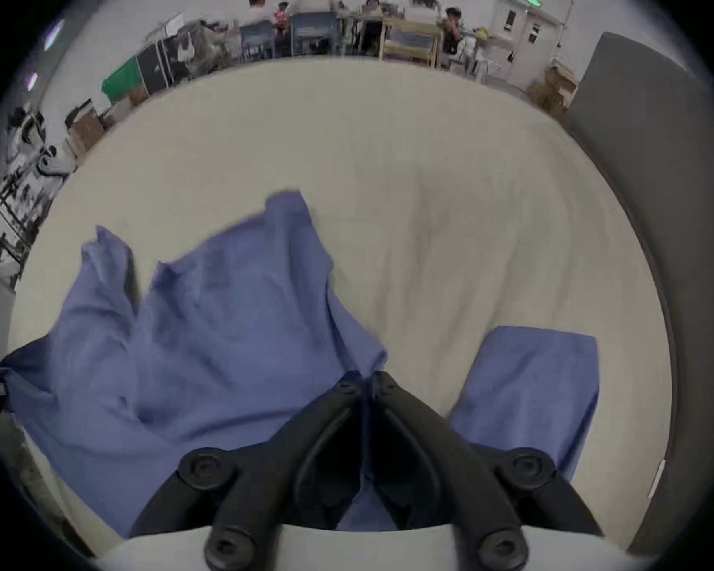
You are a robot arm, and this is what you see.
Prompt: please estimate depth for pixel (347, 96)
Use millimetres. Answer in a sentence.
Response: Pixel (347, 96) sits 319 millimetres from the camera.

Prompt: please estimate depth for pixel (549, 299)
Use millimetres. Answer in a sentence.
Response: Pixel (549, 299) sits 166 millimetres from the camera.

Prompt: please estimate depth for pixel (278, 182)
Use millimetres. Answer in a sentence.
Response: Pixel (278, 182) sits 212 millimetres from the camera.

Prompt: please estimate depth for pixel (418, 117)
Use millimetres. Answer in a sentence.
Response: Pixel (418, 117) sits 288 millimetres from the camera.

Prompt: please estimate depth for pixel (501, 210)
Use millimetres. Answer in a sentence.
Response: Pixel (501, 210) sits 207 millimetres from the camera.

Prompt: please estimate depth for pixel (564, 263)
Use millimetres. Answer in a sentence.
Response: Pixel (564, 263) sits 181 millimetres from the camera.

